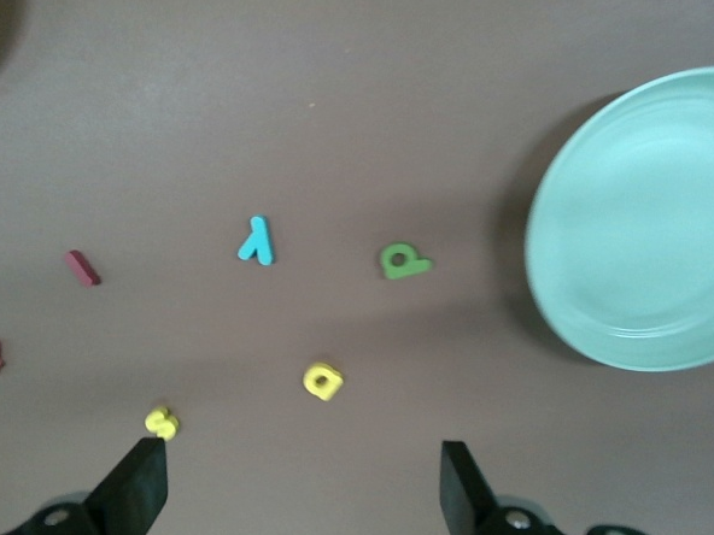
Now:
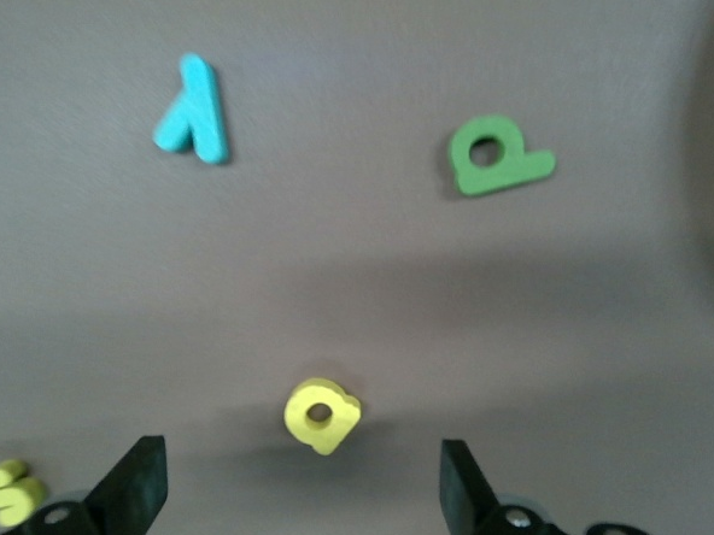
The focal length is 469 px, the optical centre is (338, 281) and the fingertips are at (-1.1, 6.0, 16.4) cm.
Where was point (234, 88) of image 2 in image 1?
[277, 230]
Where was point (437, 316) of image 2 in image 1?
[379, 335]
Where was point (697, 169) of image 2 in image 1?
[501, 265]
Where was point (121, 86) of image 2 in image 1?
[219, 228]
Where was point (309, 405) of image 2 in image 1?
[316, 376]
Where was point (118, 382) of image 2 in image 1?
[217, 367]
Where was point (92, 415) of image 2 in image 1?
[203, 383]
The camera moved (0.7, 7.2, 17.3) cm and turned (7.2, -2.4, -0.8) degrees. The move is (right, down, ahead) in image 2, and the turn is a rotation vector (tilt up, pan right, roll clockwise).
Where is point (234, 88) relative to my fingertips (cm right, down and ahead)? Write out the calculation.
Same point in image 1: (277, 230)
Lens distortion: small
Corrected for the turn = (277, 230) rotated by (-7.2, 2.4, 0.8) degrees = (298, 289)
Disparity in y = 289 − 88 = 201 px
Pixels from centre = 289 − 281 = 8 px
Depth = (focal length × move down − pixels from centre × move ahead) / disparity = (469 × 7.2 − 8 × 17.3) / 201 = (3376.8 − 138.4) / 201 = 3238.4 / 201 = 16.1 cm
Right of the camera = (x − centre x) × depth / focal length = (234 − 338) × 16.1 / 469 = -3.6 cm
Down from the camera = (y − centre y) × depth / focal length = (88 − 281) × 16.1 / 469 = -6.6 cm
From the fingertips = (right, down, depth) − fingertips = (-3.6, -6.6, 16.1) − (-1.1, 6.0, 16.4) = (-2.5, -12.6, -0.3) cm
If I closed now, would that point be between the fingertips? no
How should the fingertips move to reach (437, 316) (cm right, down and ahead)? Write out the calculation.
Same point in image 1: (379, 335)
Lens distortion: small
Corrected for the turn = (379, 335) rotated by (-7.2, 2.4, 0.8) degrees = (399, 397)
Disparity in y = 397 − 316 = 81 px
Pixels from centre = 397 − 281 = 116 px
Depth = (focal length × move down − pixels from centre × move ahead) / disparity = (469 × 7.2 − 116 × 17.3) / 81 = (3376.8 − 2006.8) / 81 = 1370 / 81 = 16.9 cm
Right of the camera = (x − centre x) × depth / focal length = (437 − 338) × 16.9 / 469 = 3.6 cm
Down from the camera = (y − centre y) × depth / focal length = (316 − 281) × 16.9 / 469 = 1.3 cm
From the fingertips = (right, down, depth) − fingertips = (3.6, 1.3, 16.9) − (-1.1, 6.0, 16.4) = (4.7, -4.7, 0.5) cm
If I closed now, would that point be between the fingertips? no
